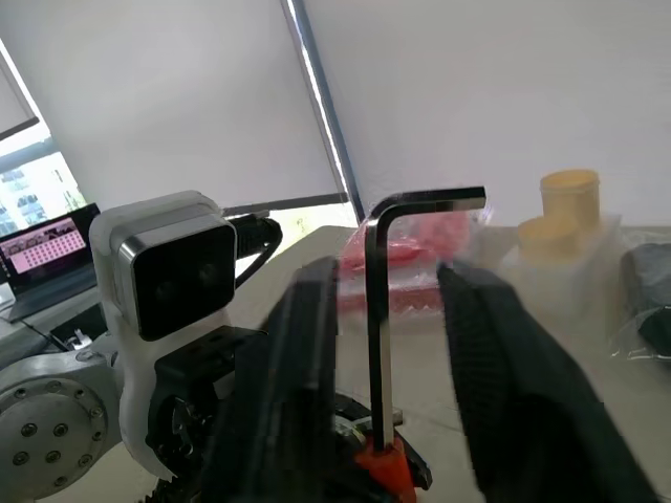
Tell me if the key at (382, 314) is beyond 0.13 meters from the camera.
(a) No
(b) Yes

(a) No

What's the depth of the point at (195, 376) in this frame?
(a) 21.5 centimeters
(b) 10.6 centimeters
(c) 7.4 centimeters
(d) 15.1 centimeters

(d) 15.1 centimeters

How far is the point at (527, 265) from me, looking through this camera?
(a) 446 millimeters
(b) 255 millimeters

(a) 446 millimeters

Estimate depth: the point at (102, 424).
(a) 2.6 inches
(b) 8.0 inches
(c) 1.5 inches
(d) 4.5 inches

(b) 8.0 inches

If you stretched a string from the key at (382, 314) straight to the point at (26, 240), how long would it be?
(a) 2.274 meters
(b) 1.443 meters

(b) 1.443 meters

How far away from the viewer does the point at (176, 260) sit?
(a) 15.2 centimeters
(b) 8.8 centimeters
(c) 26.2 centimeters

(a) 15.2 centimeters

